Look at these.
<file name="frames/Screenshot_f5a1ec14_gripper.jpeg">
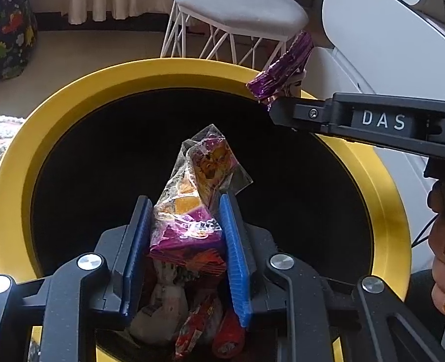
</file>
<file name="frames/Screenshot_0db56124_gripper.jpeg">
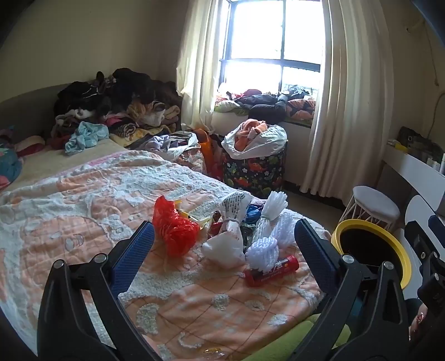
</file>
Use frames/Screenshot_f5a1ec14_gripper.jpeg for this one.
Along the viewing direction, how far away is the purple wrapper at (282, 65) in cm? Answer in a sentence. The purple wrapper at (282, 65) appears at a camera distance of 16.4 cm.
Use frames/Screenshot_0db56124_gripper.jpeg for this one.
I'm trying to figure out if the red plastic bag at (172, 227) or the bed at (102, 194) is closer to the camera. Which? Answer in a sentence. Of the red plastic bag at (172, 227) and the bed at (102, 194), the lower depth value goes to the red plastic bag.
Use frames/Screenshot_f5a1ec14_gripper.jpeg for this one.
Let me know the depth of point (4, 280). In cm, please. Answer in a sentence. The depth of point (4, 280) is 6.4 cm.
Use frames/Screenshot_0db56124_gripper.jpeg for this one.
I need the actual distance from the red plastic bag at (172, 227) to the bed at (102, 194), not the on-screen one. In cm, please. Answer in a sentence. The distance of the red plastic bag at (172, 227) from the bed at (102, 194) is about 30.3 cm.
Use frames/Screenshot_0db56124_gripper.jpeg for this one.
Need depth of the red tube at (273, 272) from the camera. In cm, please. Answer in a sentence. The distance from the camera to the red tube at (273, 272) is 23.4 cm.
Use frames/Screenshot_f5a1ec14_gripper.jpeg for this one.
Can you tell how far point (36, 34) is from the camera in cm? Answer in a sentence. The depth of point (36, 34) is 96.5 cm.
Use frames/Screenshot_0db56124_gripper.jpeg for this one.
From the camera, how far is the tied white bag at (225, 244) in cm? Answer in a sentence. Along the camera's viewing axis, the tied white bag at (225, 244) is 25.3 cm out.
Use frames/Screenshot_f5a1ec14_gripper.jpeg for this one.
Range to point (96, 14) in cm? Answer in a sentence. The camera sees point (96, 14) at a depth of 97.6 cm.
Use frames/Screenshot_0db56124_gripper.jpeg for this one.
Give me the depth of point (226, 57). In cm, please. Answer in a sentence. From the lens, point (226, 57) is about 217.6 cm away.
